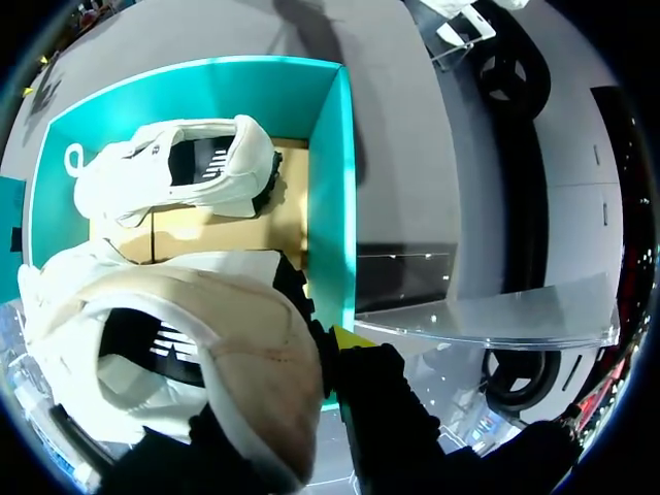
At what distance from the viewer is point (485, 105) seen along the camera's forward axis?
1404 millimetres

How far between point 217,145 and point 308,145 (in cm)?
11.9

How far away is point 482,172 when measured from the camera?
4.518 ft

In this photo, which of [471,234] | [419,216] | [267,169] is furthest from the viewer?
[471,234]

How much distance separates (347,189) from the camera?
0.477 feet

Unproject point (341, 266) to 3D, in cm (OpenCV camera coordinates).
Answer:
(1.4, 1.4, 15.4)

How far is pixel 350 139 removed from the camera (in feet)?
0.47

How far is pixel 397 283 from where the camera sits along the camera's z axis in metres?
0.32

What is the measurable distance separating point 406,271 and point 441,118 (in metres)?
0.32

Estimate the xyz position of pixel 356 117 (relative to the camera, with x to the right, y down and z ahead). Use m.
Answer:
(0.051, -0.197, 0.288)

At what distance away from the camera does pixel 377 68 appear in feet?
0.96

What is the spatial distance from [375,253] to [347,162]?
188mm

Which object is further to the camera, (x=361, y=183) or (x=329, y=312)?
(x=361, y=183)

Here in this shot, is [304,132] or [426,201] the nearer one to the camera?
[304,132]

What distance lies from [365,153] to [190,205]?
9.96 inches

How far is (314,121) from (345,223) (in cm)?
15.3

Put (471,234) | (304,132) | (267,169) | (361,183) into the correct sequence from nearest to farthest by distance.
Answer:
(267,169)
(304,132)
(361,183)
(471,234)

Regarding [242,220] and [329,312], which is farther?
[242,220]

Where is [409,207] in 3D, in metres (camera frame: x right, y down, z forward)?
(0.137, -0.061, 0.320)

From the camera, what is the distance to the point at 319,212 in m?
0.21

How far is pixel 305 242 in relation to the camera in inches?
10.87

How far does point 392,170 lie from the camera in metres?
0.31

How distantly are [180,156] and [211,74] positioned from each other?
0.10m
